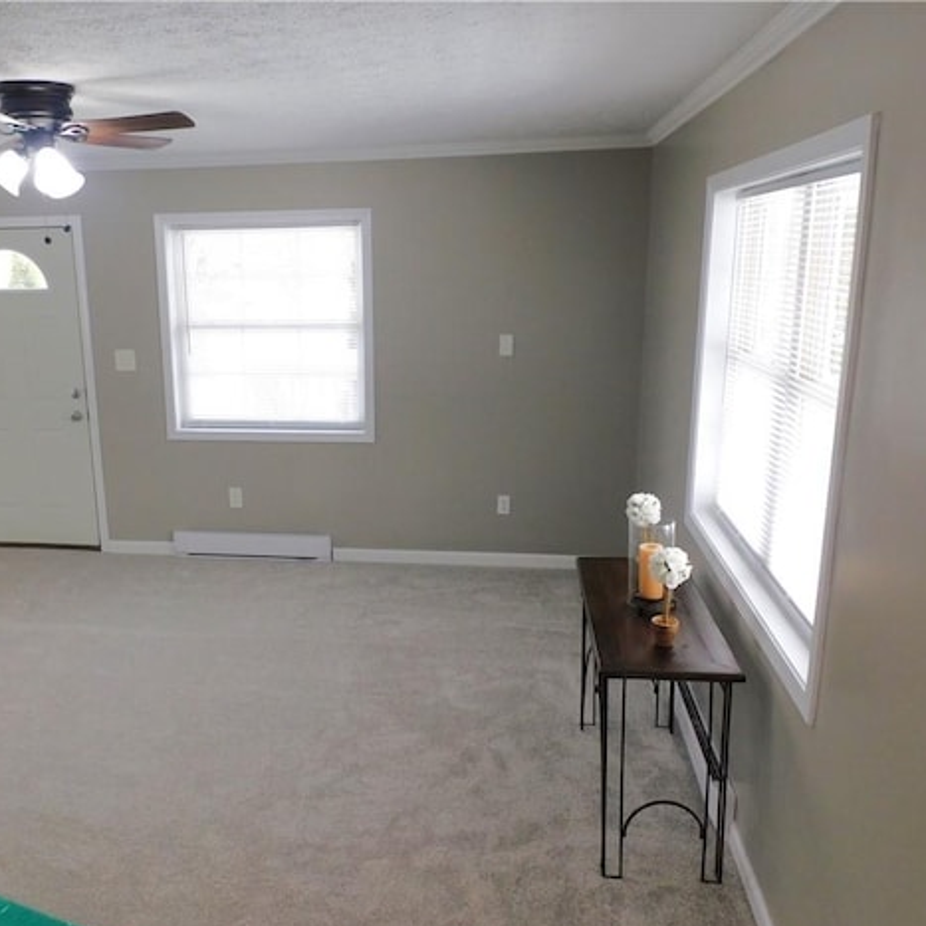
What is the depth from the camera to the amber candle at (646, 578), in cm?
272.7
